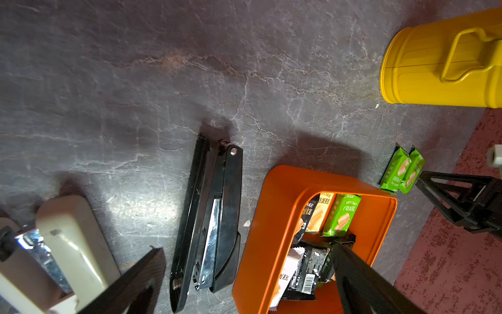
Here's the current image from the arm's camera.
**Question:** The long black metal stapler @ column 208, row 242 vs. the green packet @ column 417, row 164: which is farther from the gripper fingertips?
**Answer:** the green packet

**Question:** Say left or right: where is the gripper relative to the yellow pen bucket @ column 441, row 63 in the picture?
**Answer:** left

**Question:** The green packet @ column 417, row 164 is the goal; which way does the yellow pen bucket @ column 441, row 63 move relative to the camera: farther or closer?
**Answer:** farther

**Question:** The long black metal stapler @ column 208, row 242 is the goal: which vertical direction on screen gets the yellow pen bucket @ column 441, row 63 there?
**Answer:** down

